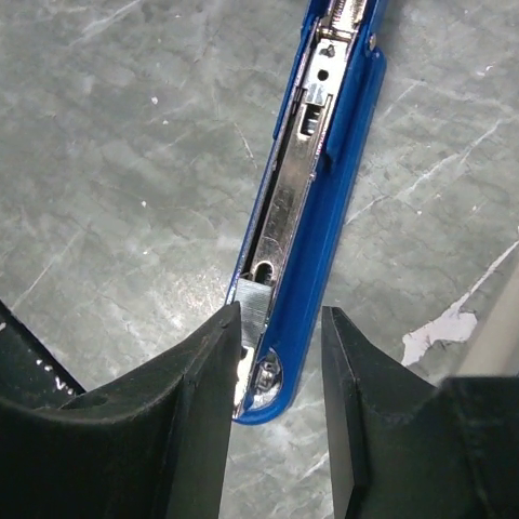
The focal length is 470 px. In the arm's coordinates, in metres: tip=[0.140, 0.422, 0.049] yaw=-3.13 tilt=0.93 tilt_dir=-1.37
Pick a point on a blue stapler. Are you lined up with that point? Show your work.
Blue stapler: at (280, 275)
Spot straight below the gripper: (305, 309)
Offset right in the image: about -0.004 m
Offset up in the image: about 0.013 m
Image right, in the arm's axes = (cos(yaw), sin(yaw)) = (cos(-3.13), sin(-3.13)) = (-1.000, -0.012)
Image up, in the arm's axes = (-sin(yaw), cos(yaw)) = (0.012, -1.000)
Move = offset right * image right + offset up * image up = -0.004 * (-1.000, -0.012) + 0.013 * (0.012, -1.000) = (0.004, -0.013) m
Target = tip + move = (0.140, 0.422) + (0.004, -0.013) = (0.144, 0.409) m
Length of the move = sqrt(0.004^2 + (-0.013)^2) = 0.014 m
Lined up (within 0.02 m)? 0.014 < 0.02, so yes
